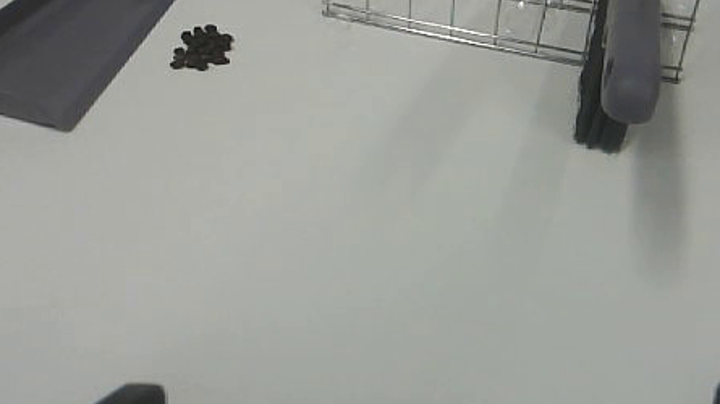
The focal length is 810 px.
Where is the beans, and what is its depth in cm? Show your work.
Position in the image: (204, 49)
Edges: (178, 45), (231, 49)
Apparent size = √((231 - 178)² + (49 - 45)²) = 53 px
Real size ≈ 4.0 cm
Depth = focal length · real size / apparent size = 810 · 4.0 / 53 = 61.1 cm
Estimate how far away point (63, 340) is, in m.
0.435
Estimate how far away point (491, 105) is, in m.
0.598
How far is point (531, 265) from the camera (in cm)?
48.7
